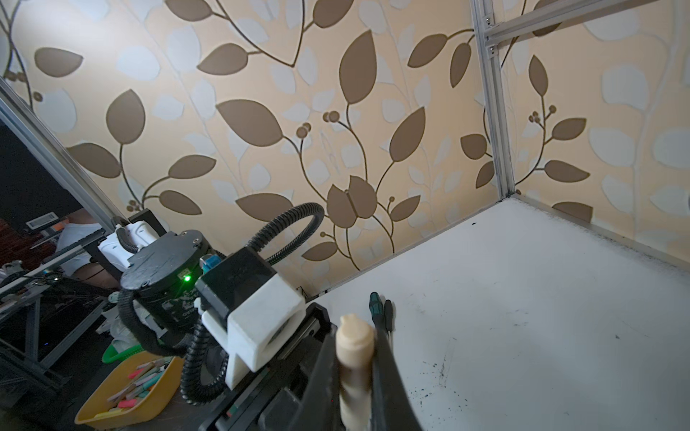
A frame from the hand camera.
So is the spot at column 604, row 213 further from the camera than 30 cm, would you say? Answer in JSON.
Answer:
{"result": true}
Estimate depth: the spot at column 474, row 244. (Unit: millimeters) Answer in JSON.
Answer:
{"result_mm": 635}
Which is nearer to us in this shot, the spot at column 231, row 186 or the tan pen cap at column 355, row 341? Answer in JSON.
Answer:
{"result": "tan pen cap at column 355, row 341"}
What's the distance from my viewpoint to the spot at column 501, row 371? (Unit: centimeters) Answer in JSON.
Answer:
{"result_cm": 38.8}
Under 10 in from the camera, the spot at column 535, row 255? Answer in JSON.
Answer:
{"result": false}
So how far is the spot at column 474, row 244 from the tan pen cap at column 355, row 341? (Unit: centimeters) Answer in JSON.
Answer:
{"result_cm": 64.2}
